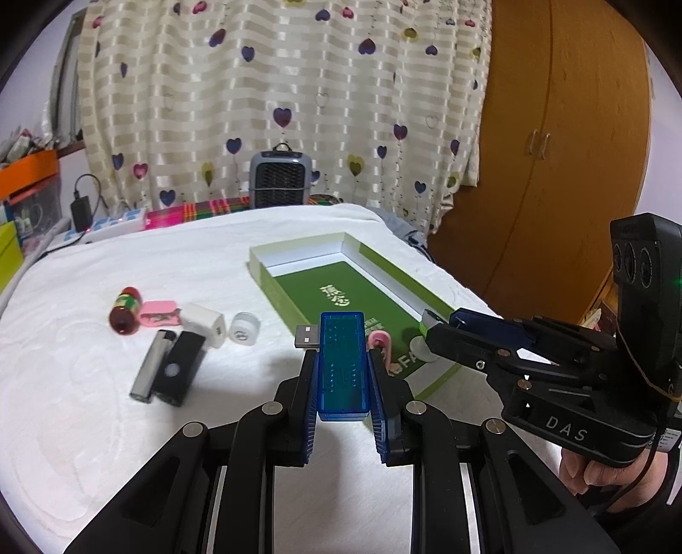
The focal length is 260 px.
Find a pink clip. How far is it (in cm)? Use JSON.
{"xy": [382, 341], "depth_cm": 23.3}
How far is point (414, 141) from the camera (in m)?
0.837
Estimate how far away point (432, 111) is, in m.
0.725
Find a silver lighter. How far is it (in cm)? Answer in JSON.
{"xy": [151, 369], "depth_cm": 17.3}
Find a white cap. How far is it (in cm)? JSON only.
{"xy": [245, 327], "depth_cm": 21.5}
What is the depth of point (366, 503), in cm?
13.1
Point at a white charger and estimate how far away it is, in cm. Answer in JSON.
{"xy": [203, 324], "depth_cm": 20.2}
